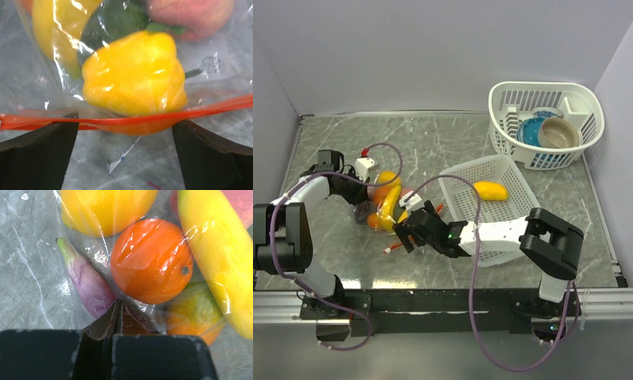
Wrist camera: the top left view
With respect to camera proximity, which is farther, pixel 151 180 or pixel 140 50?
pixel 151 180

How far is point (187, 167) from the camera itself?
0.361 feet

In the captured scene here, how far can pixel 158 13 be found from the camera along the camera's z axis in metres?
0.137

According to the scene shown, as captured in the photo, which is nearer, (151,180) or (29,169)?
(29,169)

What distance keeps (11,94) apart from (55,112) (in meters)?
0.055

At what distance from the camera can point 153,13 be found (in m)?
0.137

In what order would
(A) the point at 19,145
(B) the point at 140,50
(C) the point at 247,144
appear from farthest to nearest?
(C) the point at 247,144 > (B) the point at 140,50 > (A) the point at 19,145

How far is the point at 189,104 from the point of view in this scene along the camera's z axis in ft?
0.614

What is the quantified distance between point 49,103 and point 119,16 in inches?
4.82

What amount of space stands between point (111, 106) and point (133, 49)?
1.72 inches

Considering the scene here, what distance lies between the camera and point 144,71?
4.66 inches

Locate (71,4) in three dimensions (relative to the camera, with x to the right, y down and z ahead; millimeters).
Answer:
(-41, -67, 127)

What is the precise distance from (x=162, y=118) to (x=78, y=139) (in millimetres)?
112

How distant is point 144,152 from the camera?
0.188 metres

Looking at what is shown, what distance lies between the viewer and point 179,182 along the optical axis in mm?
185

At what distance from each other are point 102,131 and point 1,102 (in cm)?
11.9

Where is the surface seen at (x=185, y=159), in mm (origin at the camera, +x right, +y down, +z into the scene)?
(40, 44, 115)

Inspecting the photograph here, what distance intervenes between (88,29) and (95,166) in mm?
140

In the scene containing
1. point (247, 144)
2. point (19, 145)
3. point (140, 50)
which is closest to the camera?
point (19, 145)

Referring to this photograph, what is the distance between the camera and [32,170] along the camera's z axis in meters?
0.084

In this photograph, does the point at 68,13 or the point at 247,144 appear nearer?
the point at 68,13

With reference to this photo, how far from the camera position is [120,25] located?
0.134 m

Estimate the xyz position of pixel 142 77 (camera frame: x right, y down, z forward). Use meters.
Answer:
(0.011, -0.012, 0.118)
